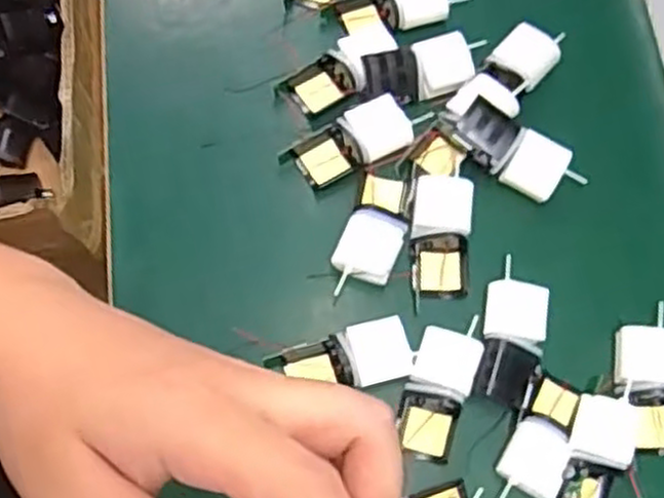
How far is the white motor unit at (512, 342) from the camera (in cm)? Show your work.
Opposite edges: (511, 255), (493, 401)
Real size: about 9.0 cm
Apparent size = sqrt((511 - 493)^2 + (401 - 255)^2) = 147 px
Focal length: about 770 px
Depth = focal length * real size / apparent size = 770 * 9.0 / 147 = 47.1 cm
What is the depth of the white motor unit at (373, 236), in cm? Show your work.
Opposite edges: (387, 178), (336, 297)
Real size: about 8.4 cm
Apparent size = sqrt((387 - 336)^2 + (297 - 178)^2) = 129 px
Depth = focal length * real size / apparent size = 770 * 8.4 / 129 = 50.1 cm
